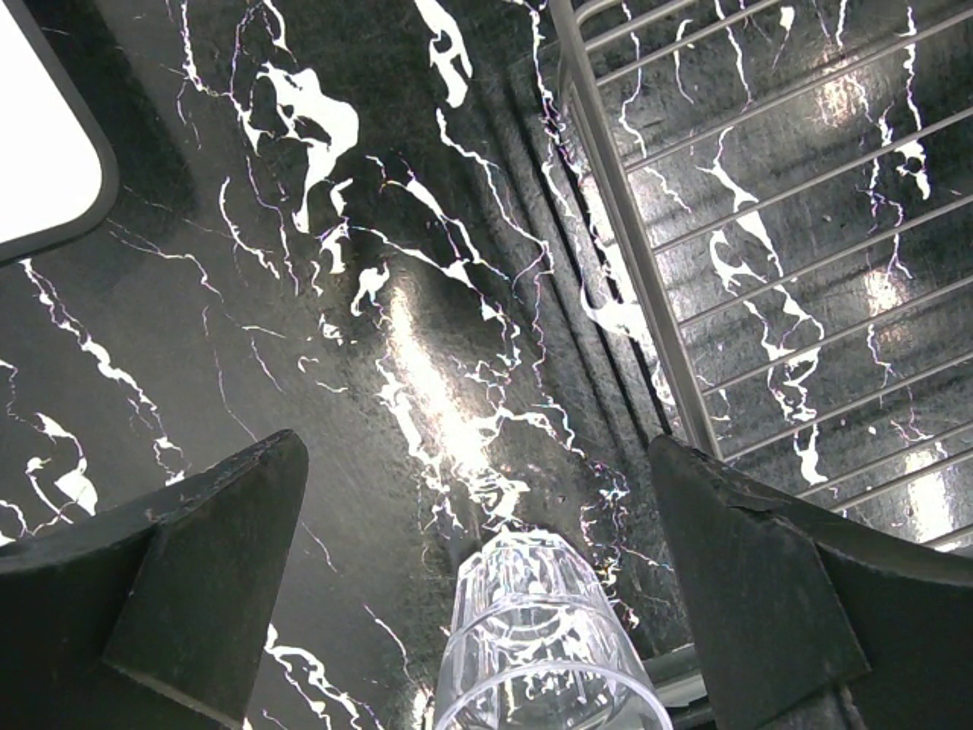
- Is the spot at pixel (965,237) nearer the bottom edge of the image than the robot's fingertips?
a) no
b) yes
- a
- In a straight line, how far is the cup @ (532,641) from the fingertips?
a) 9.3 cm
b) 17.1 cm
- a
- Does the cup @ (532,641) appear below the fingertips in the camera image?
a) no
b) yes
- b
